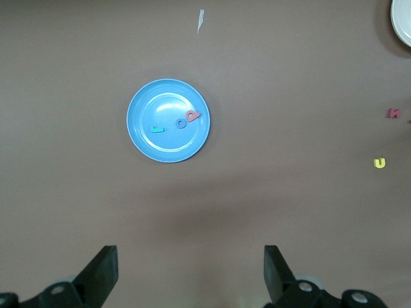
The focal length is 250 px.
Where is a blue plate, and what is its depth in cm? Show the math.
Pixel: (145, 140)
Edges: (127, 121), (210, 121)
Size in pixels = 210 − 127 = 83 px
Physical size ≈ 19.7 cm
Distance from the camera = focal length × physical size / size in pixels = 250 × 19.7 / 83 = 59.3 cm
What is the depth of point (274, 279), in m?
0.12
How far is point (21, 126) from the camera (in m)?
0.62
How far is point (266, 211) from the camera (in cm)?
64.4
